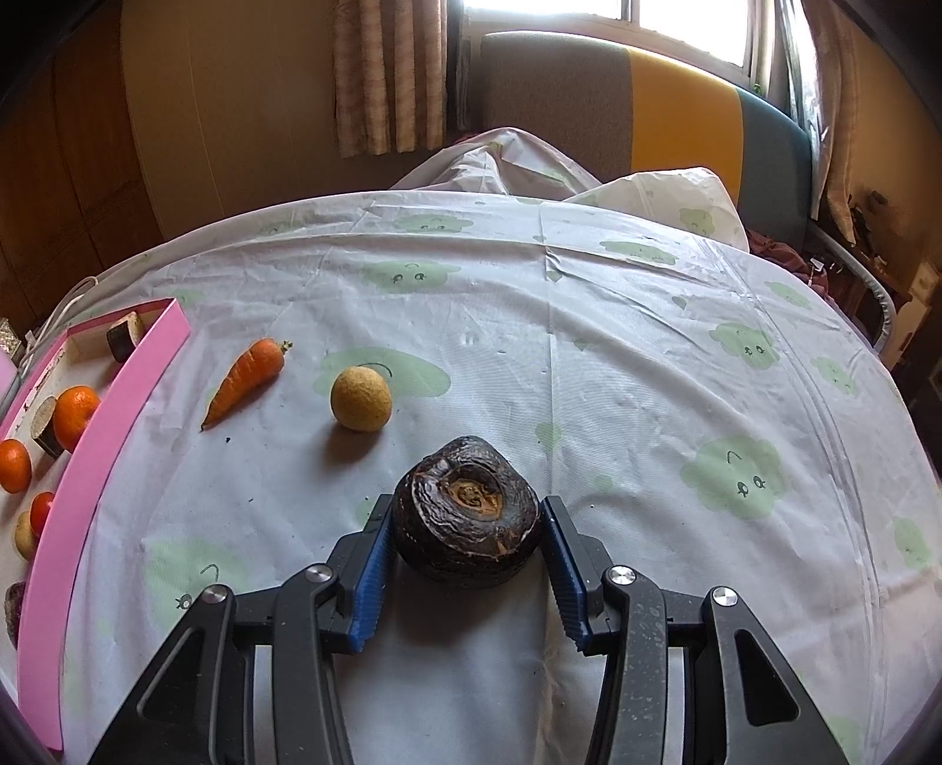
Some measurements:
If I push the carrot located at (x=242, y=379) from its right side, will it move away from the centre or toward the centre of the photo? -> away from the centre
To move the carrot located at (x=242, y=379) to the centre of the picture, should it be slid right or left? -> right
